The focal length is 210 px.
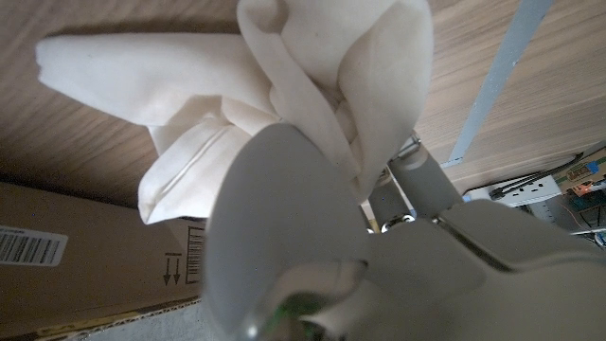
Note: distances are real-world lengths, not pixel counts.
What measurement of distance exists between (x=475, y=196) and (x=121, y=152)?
595 mm

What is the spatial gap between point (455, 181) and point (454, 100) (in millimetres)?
266

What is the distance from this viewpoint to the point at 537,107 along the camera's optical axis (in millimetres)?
210

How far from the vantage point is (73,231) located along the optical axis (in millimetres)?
197

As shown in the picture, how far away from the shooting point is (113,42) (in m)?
0.09

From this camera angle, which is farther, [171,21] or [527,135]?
[527,135]

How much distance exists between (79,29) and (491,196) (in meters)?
0.60

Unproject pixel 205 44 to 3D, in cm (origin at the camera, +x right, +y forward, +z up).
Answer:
(-4.5, 9.6, 5.7)

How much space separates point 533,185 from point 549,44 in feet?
1.32

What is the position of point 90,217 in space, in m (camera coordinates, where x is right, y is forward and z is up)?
(-0.216, 0.212, -0.034)

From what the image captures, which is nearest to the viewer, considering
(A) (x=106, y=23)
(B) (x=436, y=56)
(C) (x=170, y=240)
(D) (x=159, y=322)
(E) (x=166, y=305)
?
(A) (x=106, y=23)

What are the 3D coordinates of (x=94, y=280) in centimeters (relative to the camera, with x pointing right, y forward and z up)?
(-19.9, 20.0, -8.7)

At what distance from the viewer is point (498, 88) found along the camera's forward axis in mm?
175

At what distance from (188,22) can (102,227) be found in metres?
0.23

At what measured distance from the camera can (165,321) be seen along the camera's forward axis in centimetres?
104.8

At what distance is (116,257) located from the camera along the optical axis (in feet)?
0.73

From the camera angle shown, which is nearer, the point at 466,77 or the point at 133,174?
the point at 466,77

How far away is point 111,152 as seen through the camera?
6.66 inches

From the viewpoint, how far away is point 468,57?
0.14 meters

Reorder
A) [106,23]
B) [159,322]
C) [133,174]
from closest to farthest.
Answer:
[106,23], [133,174], [159,322]

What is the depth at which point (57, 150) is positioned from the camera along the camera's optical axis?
158 millimetres

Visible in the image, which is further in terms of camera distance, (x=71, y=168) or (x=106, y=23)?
(x=71, y=168)

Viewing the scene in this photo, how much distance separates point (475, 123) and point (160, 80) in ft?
0.90
